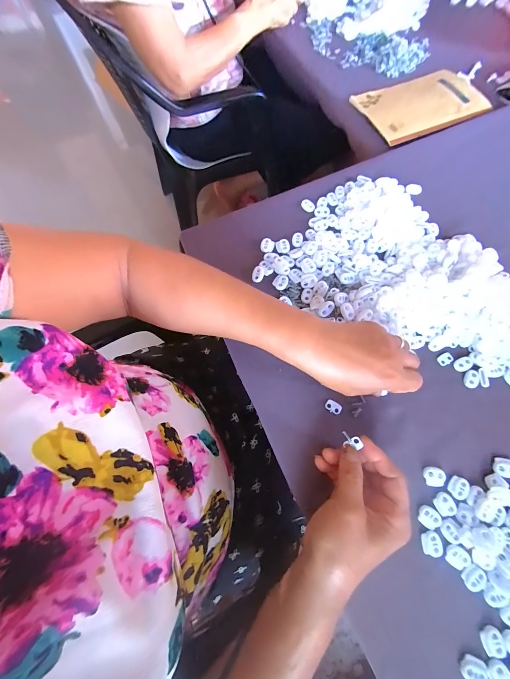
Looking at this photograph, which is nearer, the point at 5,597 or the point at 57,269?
the point at 5,597

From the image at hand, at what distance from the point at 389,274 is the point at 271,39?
659mm

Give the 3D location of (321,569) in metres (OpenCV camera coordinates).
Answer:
(0.055, 0.190, 0.226)

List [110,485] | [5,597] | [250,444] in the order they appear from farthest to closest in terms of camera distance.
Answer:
1. [250,444]
2. [110,485]
3. [5,597]

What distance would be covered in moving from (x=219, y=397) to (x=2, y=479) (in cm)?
28.5

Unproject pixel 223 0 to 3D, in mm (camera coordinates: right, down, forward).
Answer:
(-69, -741, 600)

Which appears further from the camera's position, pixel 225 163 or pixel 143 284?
pixel 225 163

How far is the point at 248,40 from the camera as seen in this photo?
22.79 inches

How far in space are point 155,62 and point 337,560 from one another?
2.531 ft

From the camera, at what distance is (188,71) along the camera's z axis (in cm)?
52.0

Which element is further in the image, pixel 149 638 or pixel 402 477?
pixel 402 477

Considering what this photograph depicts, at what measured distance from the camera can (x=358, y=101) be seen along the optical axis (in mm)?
519

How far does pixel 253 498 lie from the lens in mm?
382

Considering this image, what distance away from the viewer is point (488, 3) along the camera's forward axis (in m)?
0.632

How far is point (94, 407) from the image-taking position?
190 mm

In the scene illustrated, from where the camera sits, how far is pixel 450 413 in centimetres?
32.9

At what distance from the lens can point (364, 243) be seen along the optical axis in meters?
0.393

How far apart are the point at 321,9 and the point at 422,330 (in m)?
0.807

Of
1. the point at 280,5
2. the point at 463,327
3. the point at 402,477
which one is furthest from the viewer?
the point at 280,5

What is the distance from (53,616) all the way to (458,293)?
454 mm

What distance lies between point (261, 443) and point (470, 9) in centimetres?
105.1

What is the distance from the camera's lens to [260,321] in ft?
0.877

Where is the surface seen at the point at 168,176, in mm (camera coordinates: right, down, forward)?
(-259, -490, 825)
